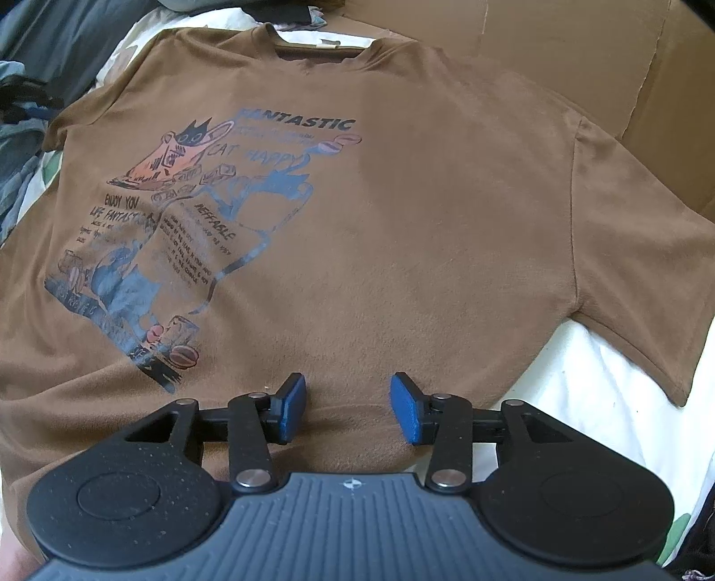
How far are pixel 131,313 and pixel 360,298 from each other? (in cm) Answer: 16.1 cm.
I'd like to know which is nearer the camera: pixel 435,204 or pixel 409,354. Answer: Pixel 409,354.
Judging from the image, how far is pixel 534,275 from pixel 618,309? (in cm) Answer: 6.7 cm.
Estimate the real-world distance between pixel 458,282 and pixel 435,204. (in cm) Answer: 5.8 cm.
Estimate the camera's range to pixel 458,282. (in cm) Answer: 18.6 cm.
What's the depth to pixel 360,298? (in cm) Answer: 18.7 cm.
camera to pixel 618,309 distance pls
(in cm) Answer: 16.5 cm.
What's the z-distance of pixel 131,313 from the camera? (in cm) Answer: 19.7 cm.
